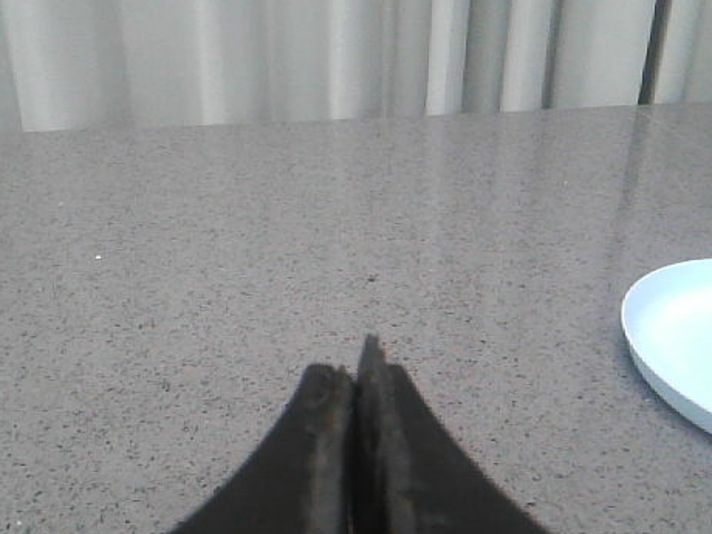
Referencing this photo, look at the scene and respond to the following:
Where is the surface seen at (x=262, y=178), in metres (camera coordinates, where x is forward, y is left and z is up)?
(0.655, 0.081, 0.076)

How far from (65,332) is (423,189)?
12.24 inches

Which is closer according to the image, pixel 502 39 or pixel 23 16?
pixel 23 16

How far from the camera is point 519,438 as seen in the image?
0.367 m

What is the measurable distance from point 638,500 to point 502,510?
0.937 ft

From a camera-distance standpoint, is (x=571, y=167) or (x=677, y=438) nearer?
(x=677, y=438)

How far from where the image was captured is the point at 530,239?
551 mm

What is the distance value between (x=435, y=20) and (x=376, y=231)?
12.49 inches

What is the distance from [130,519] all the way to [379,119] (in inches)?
21.82

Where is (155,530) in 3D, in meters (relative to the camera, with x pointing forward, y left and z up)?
(0.319, 0.083, -0.108)

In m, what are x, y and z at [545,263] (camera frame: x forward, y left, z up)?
(0.519, -0.130, 0.002)

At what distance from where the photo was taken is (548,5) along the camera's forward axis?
0.791 metres

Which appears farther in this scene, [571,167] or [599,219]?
[571,167]

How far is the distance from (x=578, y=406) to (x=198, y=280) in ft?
0.824

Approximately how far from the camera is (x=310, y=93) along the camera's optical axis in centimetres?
79.7

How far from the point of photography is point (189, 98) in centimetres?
77.5

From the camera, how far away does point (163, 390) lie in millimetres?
399

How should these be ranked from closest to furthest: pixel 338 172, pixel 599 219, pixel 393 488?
pixel 393 488
pixel 599 219
pixel 338 172

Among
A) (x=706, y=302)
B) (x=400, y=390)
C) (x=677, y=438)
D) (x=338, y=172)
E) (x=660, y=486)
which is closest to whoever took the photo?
(x=400, y=390)

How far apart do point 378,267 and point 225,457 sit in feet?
0.646

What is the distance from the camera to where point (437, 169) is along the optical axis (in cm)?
67.4

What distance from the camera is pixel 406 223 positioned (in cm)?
57.5

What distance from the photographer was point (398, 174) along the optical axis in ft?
2.173
